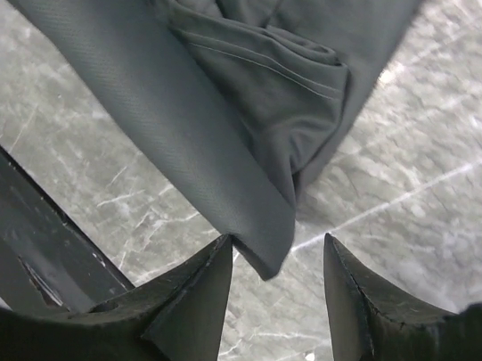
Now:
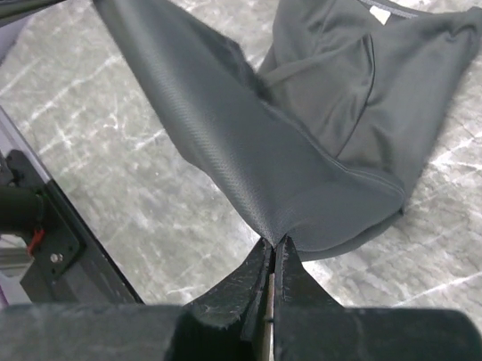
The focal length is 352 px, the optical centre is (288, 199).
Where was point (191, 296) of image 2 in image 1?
[129, 206]
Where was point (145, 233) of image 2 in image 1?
[58, 128]
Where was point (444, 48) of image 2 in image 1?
out of view
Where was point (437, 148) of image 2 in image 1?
out of view
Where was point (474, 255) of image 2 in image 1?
out of view
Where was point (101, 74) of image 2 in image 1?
out of view
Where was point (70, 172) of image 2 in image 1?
out of view
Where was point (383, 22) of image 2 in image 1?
out of view
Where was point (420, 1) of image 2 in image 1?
out of view
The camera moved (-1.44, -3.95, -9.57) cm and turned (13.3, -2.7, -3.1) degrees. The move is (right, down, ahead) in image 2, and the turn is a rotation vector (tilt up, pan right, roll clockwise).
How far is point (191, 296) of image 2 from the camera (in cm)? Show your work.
Same point in image 1: (129, 206)
Lens distortion: small
With the camera's turn undone = (129, 206) rotated by (-13.3, 2.7, 3.1) degrees = (142, 280)
Shift in x = 142 − 191 = -49 px
Pixels from centre = 142 − 288 = -146 px
Depth = (focal length × move right − pixels from centre × move ahead) / shift = (352 × (-1.44) − (-146) × (-9.57)) / (-49) = (-506.88 − 1397.22) / (-49) = -1904.1 / (-49) = 38.9 cm
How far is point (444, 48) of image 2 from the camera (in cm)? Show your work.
Same point in image 1: out of view, so can't triangulate
Depth by eye ≈ 31.5 cm
